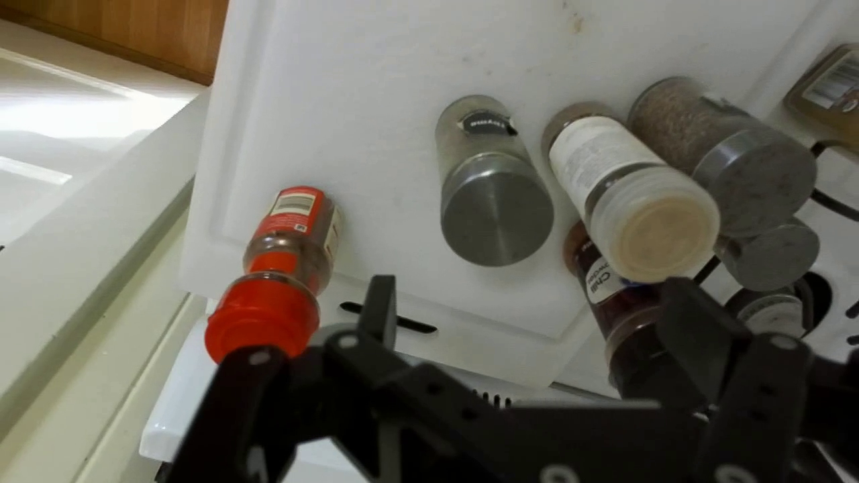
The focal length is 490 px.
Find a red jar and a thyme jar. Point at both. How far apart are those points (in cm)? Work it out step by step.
Red jar: pixel (278, 282), depth ≈ 21.1 cm
Thyme jar: pixel (496, 202), depth ≈ 18.9 cm
Difference across the image ≈ 9.6 cm
Depth difference = 21.1 − 18.9 = 2.2 cm
Straight-line distance = √(difference across the image² + depth difference²) = √(9.6² + 2.2²) = 9.8 cm
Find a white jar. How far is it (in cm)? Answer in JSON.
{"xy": [611, 177], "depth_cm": 19.4}
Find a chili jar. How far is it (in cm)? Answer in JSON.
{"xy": [613, 298], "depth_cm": 25.3}
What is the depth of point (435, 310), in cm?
34.6
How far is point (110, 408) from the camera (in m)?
0.378
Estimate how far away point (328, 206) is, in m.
0.278
